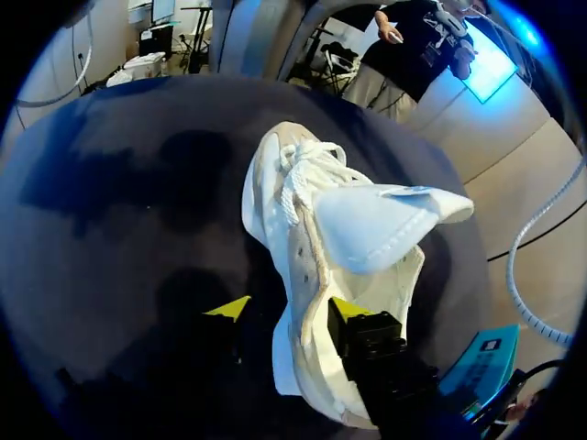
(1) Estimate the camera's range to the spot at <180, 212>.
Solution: Roughly 17.3 cm
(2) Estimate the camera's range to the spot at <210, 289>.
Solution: Roughly 15.8 cm
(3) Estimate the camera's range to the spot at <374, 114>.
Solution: Roughly 41.4 cm
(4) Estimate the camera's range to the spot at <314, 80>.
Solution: Roughly 187.7 cm
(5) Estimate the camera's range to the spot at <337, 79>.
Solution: Roughly 168.9 cm
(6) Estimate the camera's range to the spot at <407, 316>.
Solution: Roughly 21.7 cm
